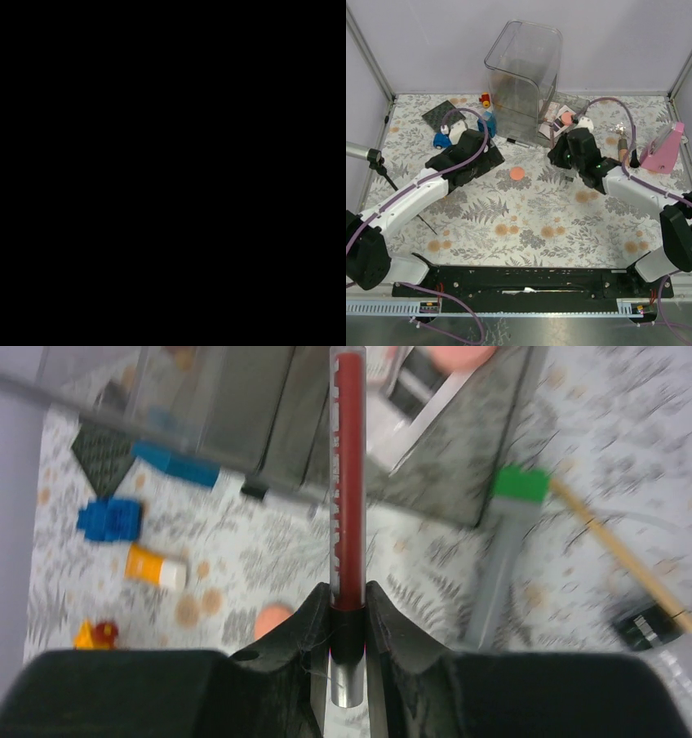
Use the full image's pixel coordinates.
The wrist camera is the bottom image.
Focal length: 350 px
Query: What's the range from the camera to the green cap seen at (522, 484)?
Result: Approximately 234 millimetres.
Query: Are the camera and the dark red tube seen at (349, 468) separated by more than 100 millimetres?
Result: Yes.
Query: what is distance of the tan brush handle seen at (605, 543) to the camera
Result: Approximately 234 millimetres.
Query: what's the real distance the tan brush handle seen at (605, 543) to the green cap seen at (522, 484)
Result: Approximately 69 millimetres.
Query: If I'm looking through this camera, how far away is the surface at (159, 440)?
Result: Approximately 168 millimetres.
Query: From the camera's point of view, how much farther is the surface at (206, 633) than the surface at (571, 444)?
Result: Approximately 139 millimetres.
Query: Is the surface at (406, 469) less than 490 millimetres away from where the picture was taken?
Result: Yes.
